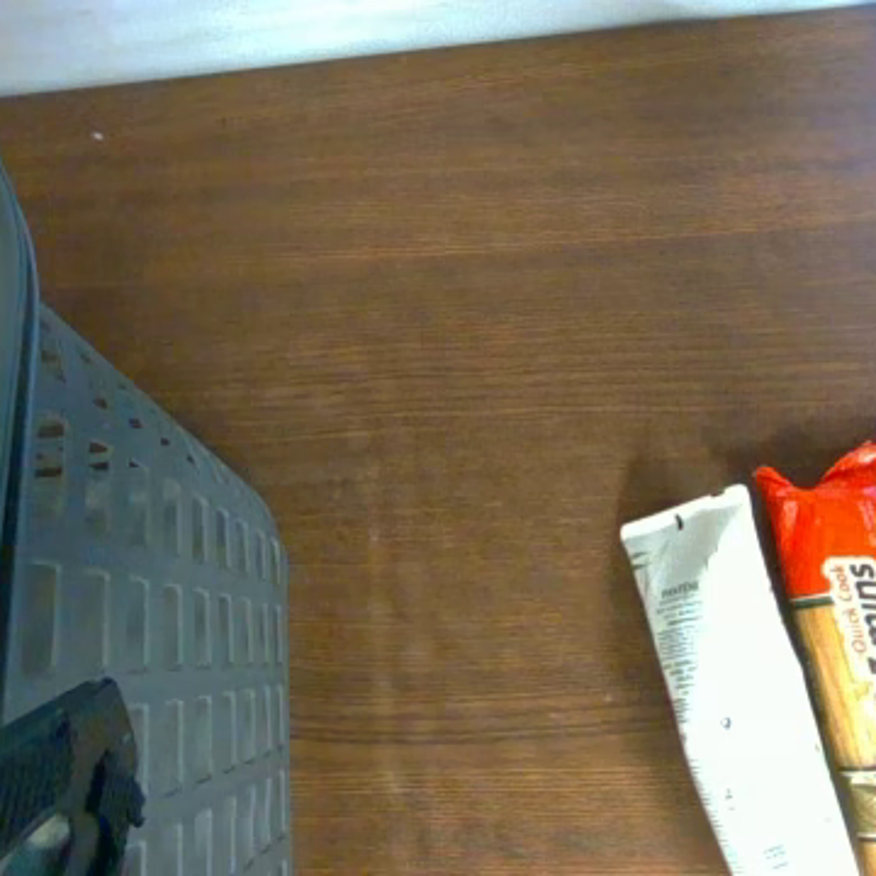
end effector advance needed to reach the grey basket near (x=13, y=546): 2.2 inches.
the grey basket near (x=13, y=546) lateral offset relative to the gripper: Left 3.8 inches.
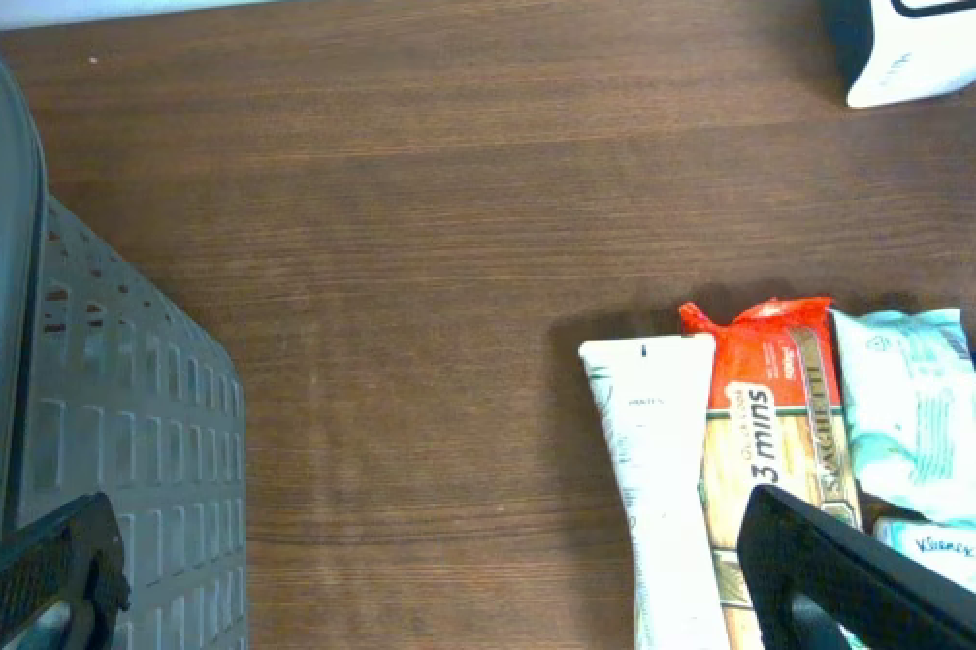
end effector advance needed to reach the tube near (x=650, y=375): 9.7 inches.
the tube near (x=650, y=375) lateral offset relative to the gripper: Right 5.0 inches.
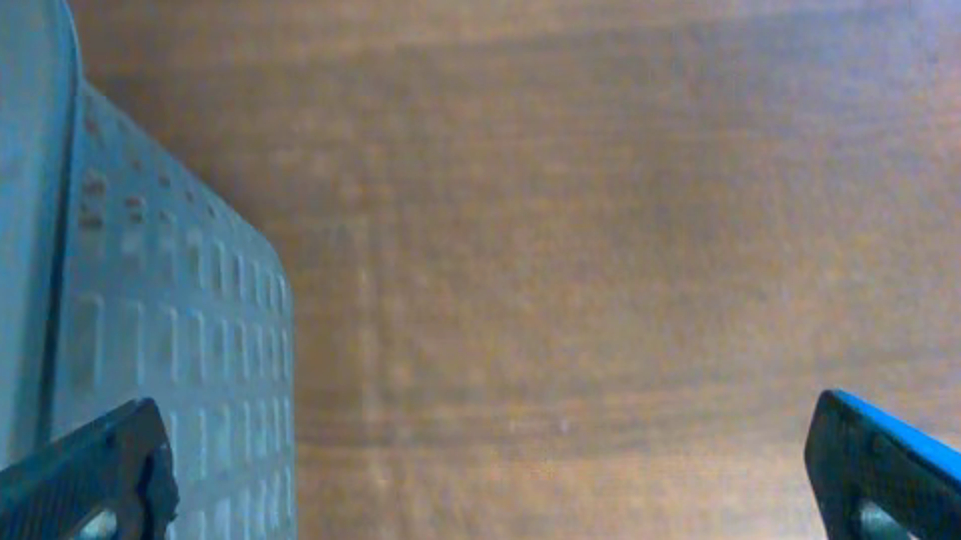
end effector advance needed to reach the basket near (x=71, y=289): 2.2 inches.
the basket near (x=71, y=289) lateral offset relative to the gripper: Left 3.9 inches.
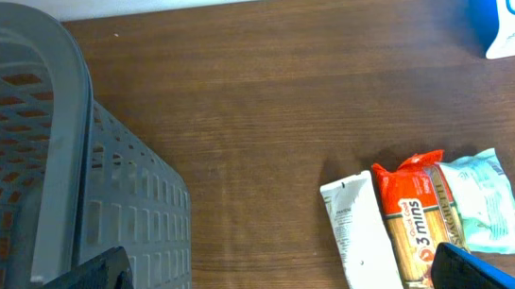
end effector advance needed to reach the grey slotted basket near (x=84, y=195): 2.1 inches.
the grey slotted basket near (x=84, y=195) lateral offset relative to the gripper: Left 3.8 inches.
